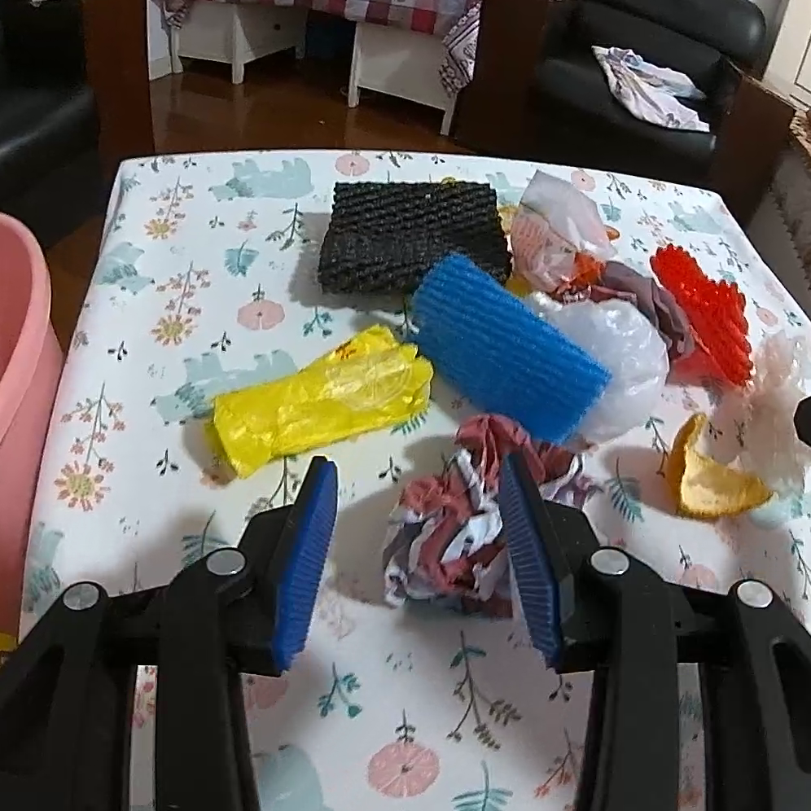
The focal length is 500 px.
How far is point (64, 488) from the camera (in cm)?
15.2
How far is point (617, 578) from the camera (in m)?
0.071
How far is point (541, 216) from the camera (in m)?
0.231
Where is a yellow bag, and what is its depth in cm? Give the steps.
Pixel: (372, 380)
Edge pixels: (306, 366), (339, 440)
Apparent span = sqrt((339 - 306)**2 + (440 - 366)**2) = 81 px
Actual span ~ 3.2 cm
Depth = focal length * actual span / apparent span = 500 * 3.2 / 81 = 19.8 cm
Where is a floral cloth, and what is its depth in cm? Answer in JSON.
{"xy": [417, 729], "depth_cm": 12.8}
